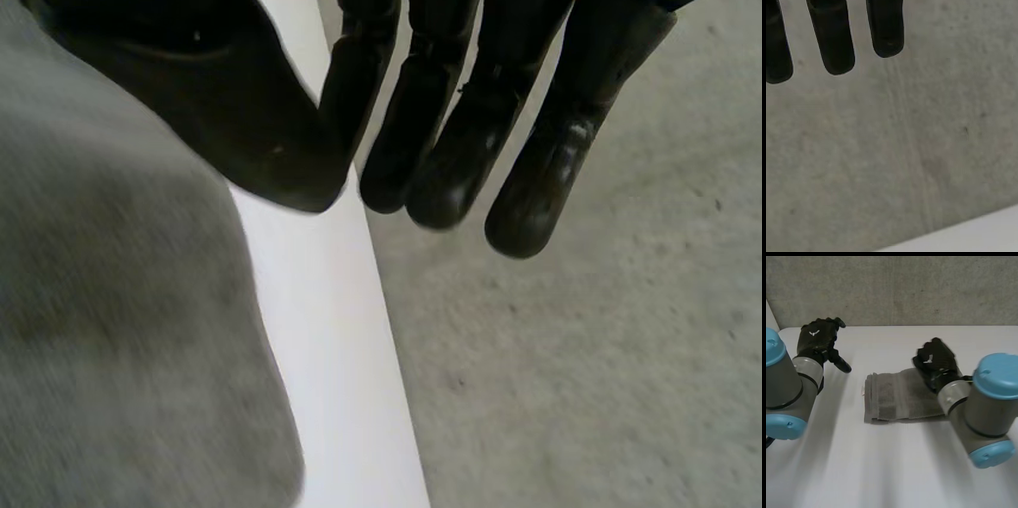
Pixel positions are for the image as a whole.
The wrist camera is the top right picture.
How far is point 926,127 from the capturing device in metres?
0.635

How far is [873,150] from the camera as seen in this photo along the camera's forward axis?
0.613m

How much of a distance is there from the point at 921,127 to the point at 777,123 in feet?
0.742

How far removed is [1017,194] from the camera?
0.669 metres

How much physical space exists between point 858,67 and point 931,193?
9.26 inches

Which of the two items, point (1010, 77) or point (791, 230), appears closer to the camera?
point (791, 230)

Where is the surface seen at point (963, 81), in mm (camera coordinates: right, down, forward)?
(119, -72, 652)

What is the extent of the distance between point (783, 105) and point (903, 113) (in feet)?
0.615

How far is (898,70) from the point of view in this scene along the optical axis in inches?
24.68

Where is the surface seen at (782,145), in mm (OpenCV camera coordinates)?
(-166, 30, 581)

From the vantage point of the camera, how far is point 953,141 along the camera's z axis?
64.5 cm

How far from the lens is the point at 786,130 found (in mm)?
583

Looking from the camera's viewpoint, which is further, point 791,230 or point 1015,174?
point 1015,174

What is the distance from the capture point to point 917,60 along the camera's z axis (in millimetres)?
634

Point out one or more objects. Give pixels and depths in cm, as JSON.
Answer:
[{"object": "rough concrete wall", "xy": [820, 179], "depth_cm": 59.2}]

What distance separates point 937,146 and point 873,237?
0.598 ft

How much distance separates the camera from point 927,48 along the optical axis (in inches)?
25.15
